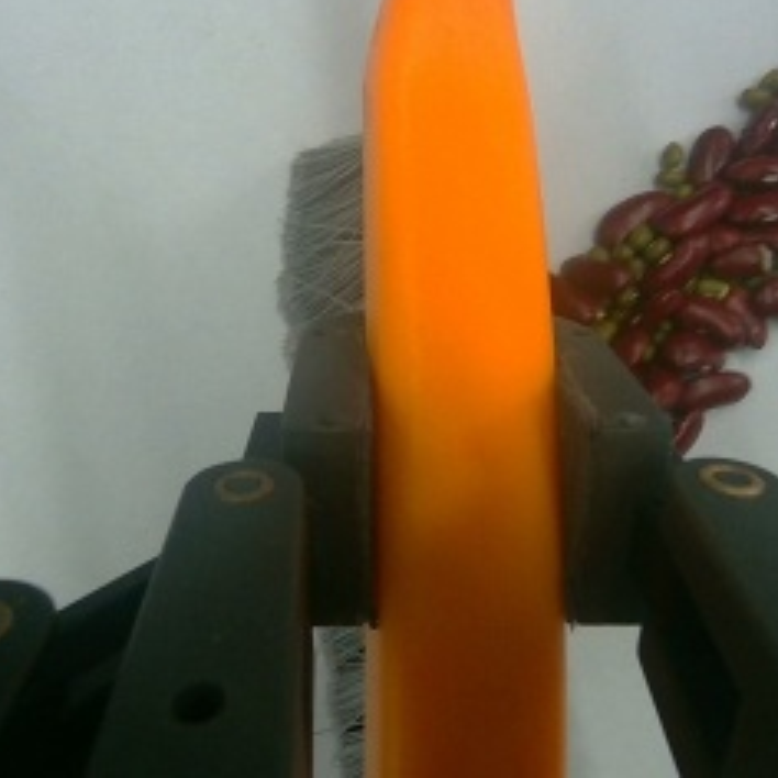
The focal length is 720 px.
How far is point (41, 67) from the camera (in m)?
0.167
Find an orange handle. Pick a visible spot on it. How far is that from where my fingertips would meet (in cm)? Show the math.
Where the fingertips would meet: at (447, 423), depth ~ 11.2 cm
Orange handle: at (466, 703), depth ~ 7.8 cm
Forward = object depth - fingertip depth = 7.8 - 11.2 = -3.4 cm
Right of the fingertips ~ -0.1 cm
Down from the fingertips ~ 2.9 cm
Distance = sqrt(forward**2 + right**2 + down**2) = sqrt((-3.4)**2 + (-0.1)**2 + 2.9**2) = 4.5 cm
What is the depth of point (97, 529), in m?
0.149
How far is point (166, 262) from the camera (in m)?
0.157
